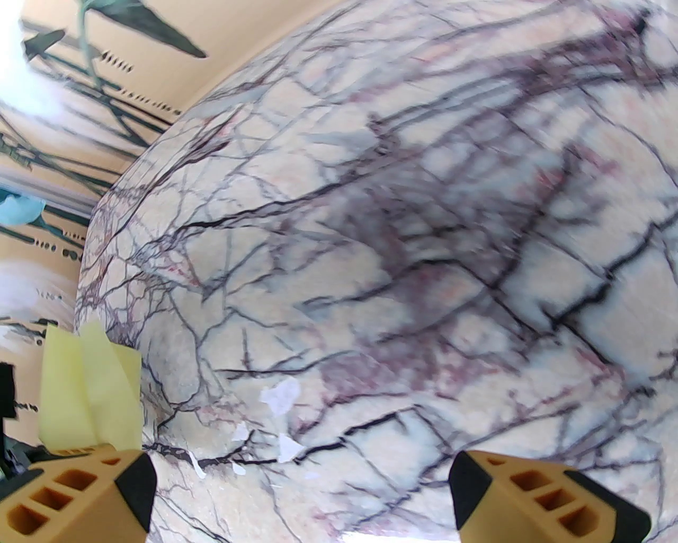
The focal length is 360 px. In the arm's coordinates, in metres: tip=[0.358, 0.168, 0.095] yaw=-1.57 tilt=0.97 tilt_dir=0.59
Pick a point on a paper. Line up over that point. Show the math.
Paper: at (90, 406)
Spot straight below the gripper: (431, 411)
Offset right in the image ≈ -0.229 m
Offset up in the image ≈ -0.015 m
Image right, in the arm's axes = (cos(yaw), sin(yaw)) = (cos(-1.57), sin(-1.57)) = (0.001, -1.000)
Image up, in the arm's axes = (-sin(yaw), cos(yaw)) = (1.000, 0.001)
Move = offset right × image right + offset up × image up = -0.229 × (0.001, -1.000) + (-0.015) × (1.000, 0.001) = (-0.015, 0.229) m
Goal = tip + move = (0.358, 0.168) + (-0.015, 0.229) = (0.343, 0.397) m
Distance to move = √((-0.015)² + 0.229²) = 0.229 m
Lined up already (within 0.02 m)? 0.229 ≥ 0.02, so no
